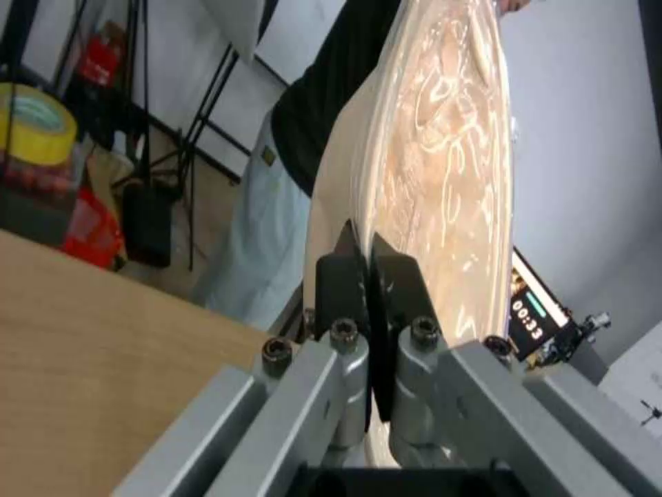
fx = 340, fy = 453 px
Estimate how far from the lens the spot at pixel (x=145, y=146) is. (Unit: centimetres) Around 202.4 centimetres.
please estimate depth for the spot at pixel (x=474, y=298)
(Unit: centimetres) Approximately 20.3 centimetres.
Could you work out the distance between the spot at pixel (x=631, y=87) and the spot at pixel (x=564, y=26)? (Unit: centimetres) Looks like 103.1 centimetres.
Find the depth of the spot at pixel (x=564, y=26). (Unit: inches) Maybe 112.0 inches.
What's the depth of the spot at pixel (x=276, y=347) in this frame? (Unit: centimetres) Estimated at 9.7 centimetres.
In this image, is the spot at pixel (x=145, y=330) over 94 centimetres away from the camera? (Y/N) N
